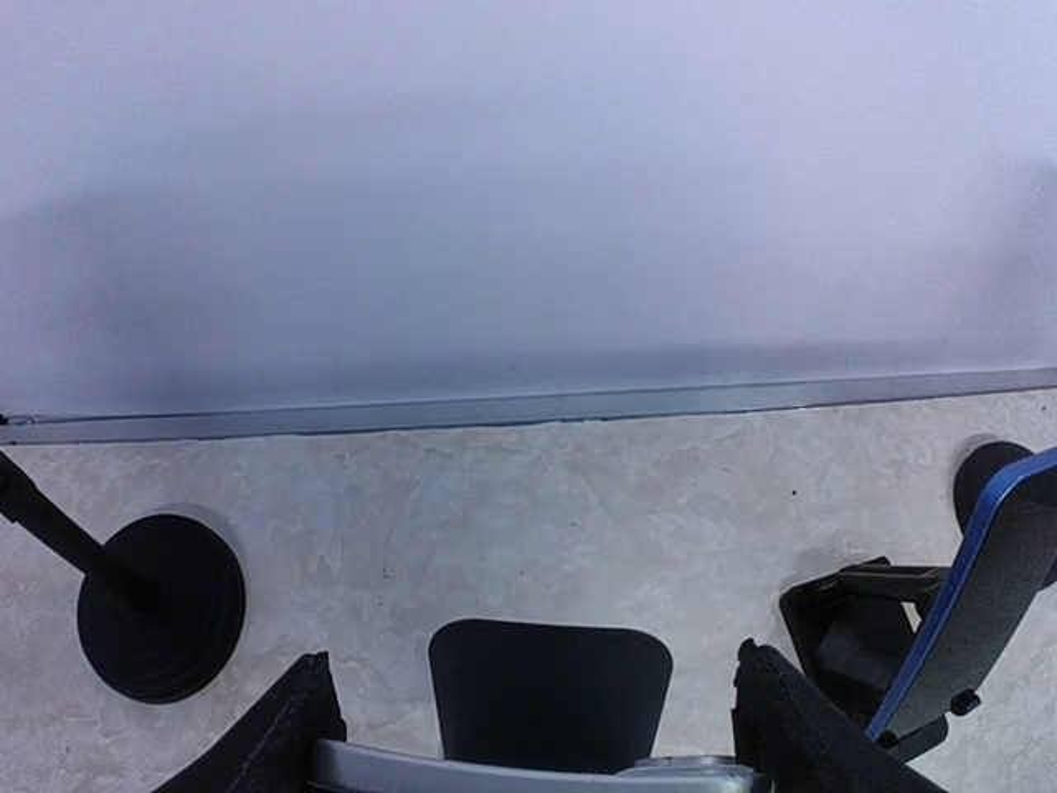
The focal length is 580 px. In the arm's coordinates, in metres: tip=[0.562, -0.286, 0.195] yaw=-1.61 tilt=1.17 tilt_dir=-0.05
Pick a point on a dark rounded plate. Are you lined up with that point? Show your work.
Dark rounded plate: pixel (550, 691)
Where the gripper would land if lowered straight down: (529, 736)
Gap right in the picture ≈ 0.006 m
Gap up in the picture ≈ 0.011 m
Picture right, in the arm's axes = (cos(yaw), sin(yaw)) = (cos(-1.61), sin(-1.61)) = (-0.039, -0.999)
Picture up, in the arm's axes = (-sin(yaw), cos(yaw)) = (0.999, -0.039)
Move = gap right × picture right + gap up × picture up = 0.006 × (-0.039, -0.999) + 0.011 × (0.999, -0.039) = (0.011, -0.006) m
Goal = tip + move = (0.562, -0.286) + (0.011, -0.006) = (0.573, -0.292) m
Distance to move = √(0.011² + (-0.006)²) = 0.013 m
Lined up (within 0.02 m)? 0.013 < 0.02, so yes
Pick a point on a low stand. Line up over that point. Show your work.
Low stand: pixel (975, 603)
Where the gripper would land if lowered straight down: (529, 736)
Gap right in the picture ≈ 0.154 m
Gap up in the picture ≈ 0.021 m
Picture right, in the arm's axes = (cos(yaw), sin(yaw)) = (cos(-1.61), sin(-1.61)) = (-0.039, -0.999)
Picture up, in the arm's axes = (-sin(yaw), cos(yaw)) = (0.999, -0.039)
Move = gap right × picture right + gap up × picture up = 0.154 × (-0.039, -0.999) + 0.021 × (0.999, -0.039) = (0.015, -0.155) m
Goal = tip + move = (0.562, -0.286) + (0.015, -0.155) = (0.577, -0.441) m
Distance to move = √(0.015² + (-0.155)²) = 0.156 m
Lined up before the move (within 0.02 m)? 0.156 ≥ 0.02, so no
